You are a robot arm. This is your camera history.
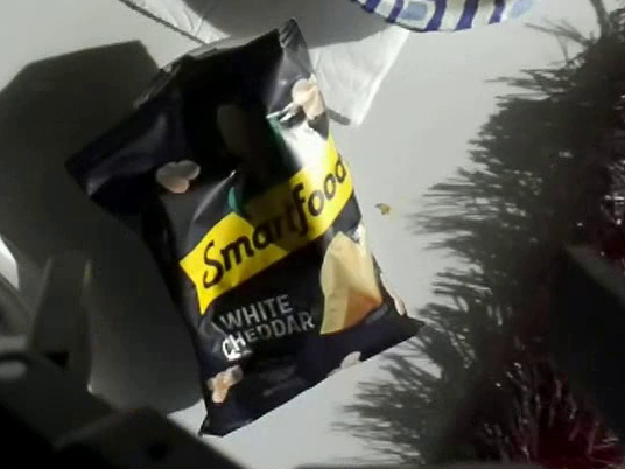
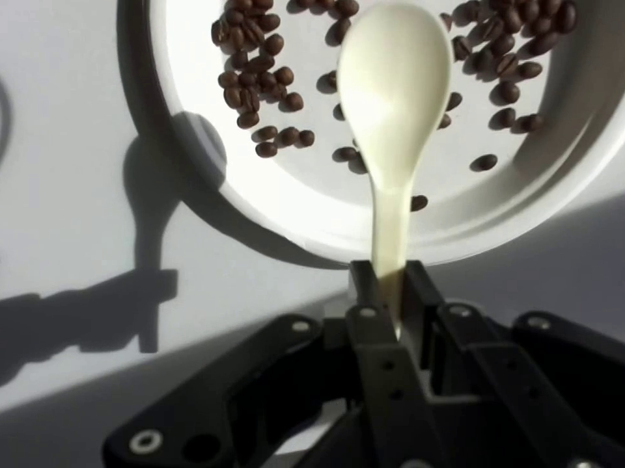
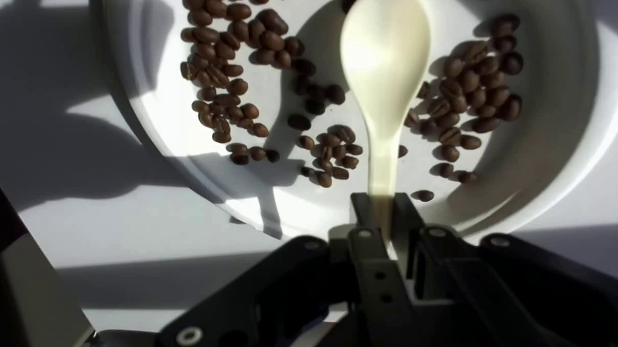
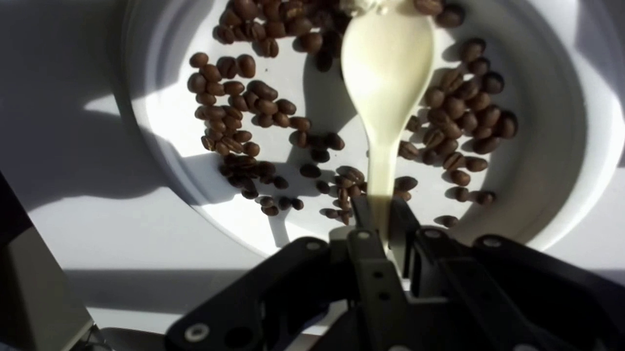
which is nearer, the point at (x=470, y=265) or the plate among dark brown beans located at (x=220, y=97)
The point at (x=470, y=265).
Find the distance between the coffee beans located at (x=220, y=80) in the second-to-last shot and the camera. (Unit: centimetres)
18.9cm.
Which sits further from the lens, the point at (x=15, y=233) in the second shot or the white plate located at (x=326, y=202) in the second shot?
The point at (x=15, y=233) in the second shot.
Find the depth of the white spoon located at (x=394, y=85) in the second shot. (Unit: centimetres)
14.7cm.
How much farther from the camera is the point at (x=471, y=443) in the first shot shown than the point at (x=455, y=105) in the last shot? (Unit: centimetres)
32.0cm.
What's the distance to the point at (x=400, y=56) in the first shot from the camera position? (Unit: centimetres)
41.1cm.
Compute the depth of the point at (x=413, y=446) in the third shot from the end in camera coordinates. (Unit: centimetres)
7.4cm.
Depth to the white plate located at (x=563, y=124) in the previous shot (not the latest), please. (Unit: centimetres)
15.6cm.
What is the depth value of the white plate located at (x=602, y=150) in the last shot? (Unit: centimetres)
13.9cm.
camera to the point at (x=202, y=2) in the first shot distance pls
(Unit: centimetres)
37.4cm.
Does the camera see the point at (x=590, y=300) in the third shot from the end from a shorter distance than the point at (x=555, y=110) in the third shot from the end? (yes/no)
No.
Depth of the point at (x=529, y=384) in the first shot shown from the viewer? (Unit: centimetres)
46.4cm.
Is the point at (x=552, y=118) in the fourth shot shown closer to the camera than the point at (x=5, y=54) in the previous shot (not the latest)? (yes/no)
Yes.
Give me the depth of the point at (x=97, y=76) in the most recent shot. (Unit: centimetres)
19.8cm.
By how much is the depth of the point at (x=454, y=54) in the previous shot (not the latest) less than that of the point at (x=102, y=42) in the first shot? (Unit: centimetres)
20.8cm.
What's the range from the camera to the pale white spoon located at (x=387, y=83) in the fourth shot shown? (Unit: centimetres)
14.4cm.
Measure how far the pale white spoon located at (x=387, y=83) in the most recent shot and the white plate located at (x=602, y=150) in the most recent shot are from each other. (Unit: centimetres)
8.7cm.
